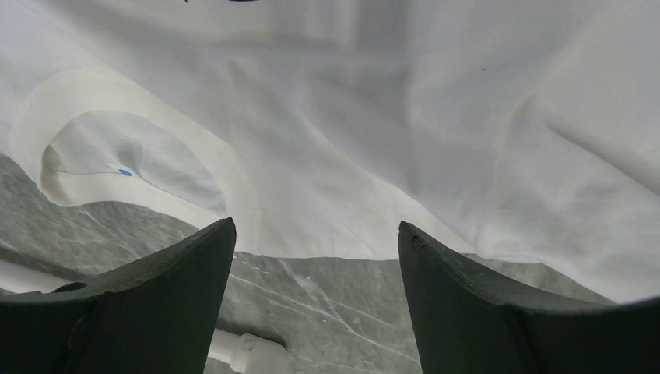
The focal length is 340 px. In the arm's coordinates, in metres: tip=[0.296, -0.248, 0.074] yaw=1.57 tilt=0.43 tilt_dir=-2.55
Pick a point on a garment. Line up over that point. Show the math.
Garment: at (466, 108)
Going straight down, the gripper lands at: (344, 169)
Offset right in the picture: about 0.059 m
Offset up in the picture: about 0.046 m
Picture right, in the arm's axes = (cos(yaw), sin(yaw)) = (cos(1.57), sin(1.57)) = (0.001, 1.000)
Picture up, in the arm's axes = (-sin(yaw), cos(yaw)) = (-1.000, 0.001)
Move = offset right * picture right + offset up * picture up = 0.059 * (0.001, 1.000) + 0.046 * (-1.000, 0.001) = (-0.046, 0.059) m
Target = tip + move = (0.296, -0.248) + (-0.046, 0.059) = (0.250, -0.189) m
Distance to move = sqrt((-0.046)^2 + 0.059^2) = 0.075 m
Lined up already (within 0.02 m)? 0.075 >= 0.02, so no
